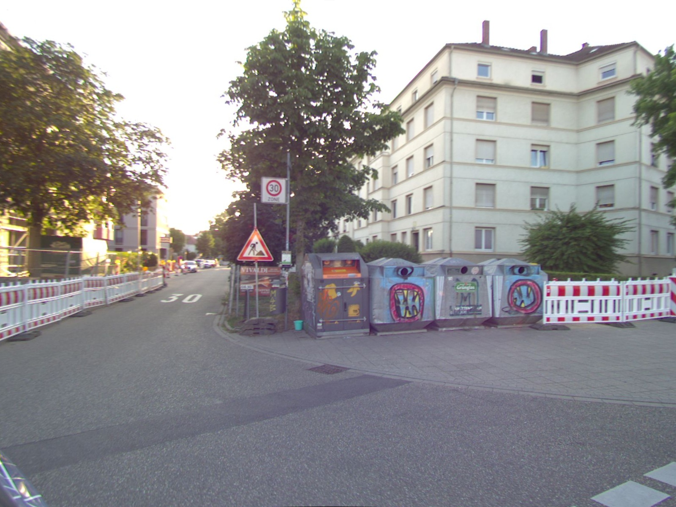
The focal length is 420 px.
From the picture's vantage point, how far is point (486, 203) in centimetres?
2982

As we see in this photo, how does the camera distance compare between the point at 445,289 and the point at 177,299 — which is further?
the point at 177,299

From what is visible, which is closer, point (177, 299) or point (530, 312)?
point (530, 312)

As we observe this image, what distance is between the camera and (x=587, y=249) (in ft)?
56.2

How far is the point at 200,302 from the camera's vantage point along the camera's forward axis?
739 inches

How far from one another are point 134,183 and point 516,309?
16010 mm

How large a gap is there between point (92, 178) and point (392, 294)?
40.3 feet

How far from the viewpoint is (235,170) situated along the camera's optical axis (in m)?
18.3

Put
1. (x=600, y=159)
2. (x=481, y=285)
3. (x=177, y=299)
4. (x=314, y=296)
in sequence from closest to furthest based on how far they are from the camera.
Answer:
(x=314, y=296), (x=481, y=285), (x=177, y=299), (x=600, y=159)

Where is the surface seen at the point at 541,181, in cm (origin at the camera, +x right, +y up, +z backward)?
(1475, 503, -3067)

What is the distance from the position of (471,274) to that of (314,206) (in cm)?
445

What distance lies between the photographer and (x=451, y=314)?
9.53 meters

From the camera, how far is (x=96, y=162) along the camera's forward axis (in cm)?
1537

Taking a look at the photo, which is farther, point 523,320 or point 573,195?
point 573,195

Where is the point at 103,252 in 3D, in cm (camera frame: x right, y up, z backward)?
(-1318, 5, -2351)

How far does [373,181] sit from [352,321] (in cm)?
499

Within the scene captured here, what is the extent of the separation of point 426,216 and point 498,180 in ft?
18.1

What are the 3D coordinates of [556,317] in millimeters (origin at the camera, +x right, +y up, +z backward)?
(5173, -1466, -10053)

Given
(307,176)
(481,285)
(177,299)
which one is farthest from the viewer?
(177,299)

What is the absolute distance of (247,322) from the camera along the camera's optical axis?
11105 millimetres

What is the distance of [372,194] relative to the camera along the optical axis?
42.1 metres

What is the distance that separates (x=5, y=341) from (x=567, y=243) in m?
18.7

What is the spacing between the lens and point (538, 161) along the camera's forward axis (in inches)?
1218
